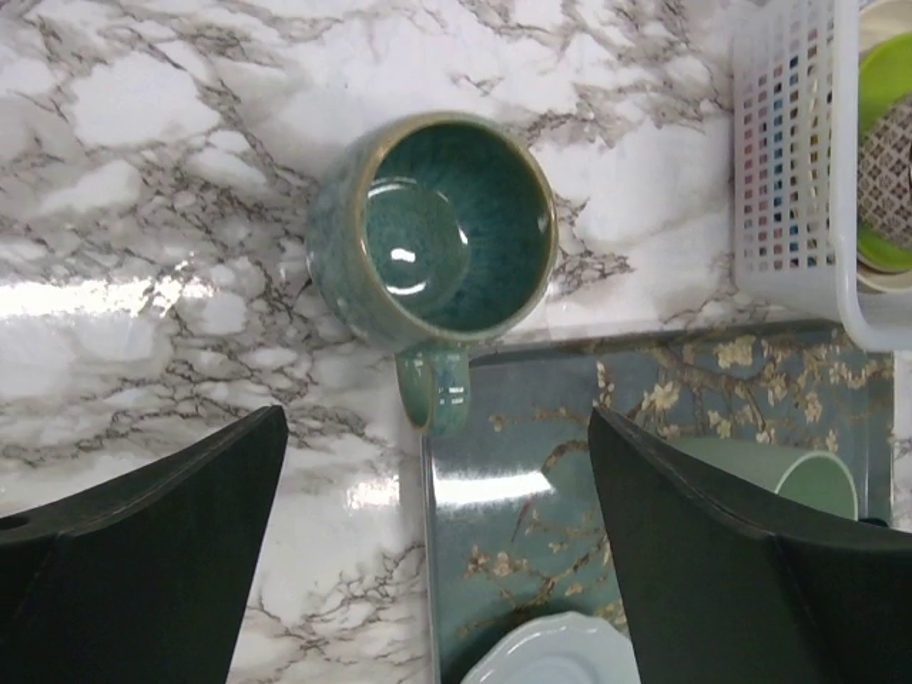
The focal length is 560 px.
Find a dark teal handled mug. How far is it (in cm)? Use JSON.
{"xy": [432, 238], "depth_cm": 29.7}
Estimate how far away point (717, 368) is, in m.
0.41
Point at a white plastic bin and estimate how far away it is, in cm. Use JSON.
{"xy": [795, 50], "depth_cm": 34.4}
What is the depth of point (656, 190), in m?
0.38
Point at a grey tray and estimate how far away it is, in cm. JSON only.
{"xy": [517, 552], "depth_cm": 33.8}
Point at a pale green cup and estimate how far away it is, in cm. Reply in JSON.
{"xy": [812, 478], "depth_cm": 31.4}
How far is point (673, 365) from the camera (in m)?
0.39
